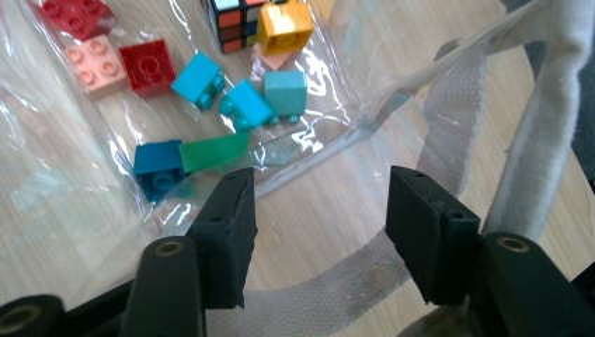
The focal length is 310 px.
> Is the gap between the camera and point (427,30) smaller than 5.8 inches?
No
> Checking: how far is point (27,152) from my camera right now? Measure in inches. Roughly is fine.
8 inches from the camera.
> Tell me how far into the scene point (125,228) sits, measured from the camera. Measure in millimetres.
About 226 millimetres.
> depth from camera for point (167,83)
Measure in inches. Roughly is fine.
9 inches, roughly.
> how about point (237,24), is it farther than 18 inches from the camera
No
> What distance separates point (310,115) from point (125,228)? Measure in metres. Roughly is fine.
Somewhere around 0.17 metres.
